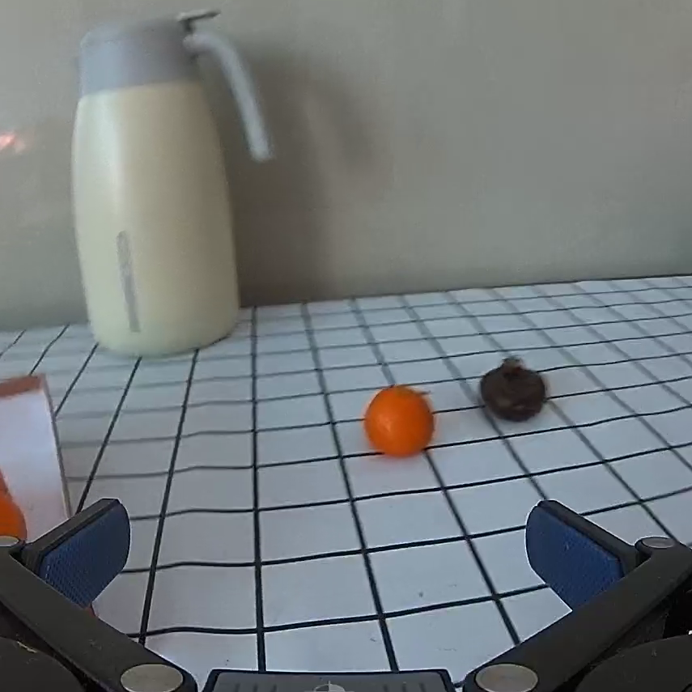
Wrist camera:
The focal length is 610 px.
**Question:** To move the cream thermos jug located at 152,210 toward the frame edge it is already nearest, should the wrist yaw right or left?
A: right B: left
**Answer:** A

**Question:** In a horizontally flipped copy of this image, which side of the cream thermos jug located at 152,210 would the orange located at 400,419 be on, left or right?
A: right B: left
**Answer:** B

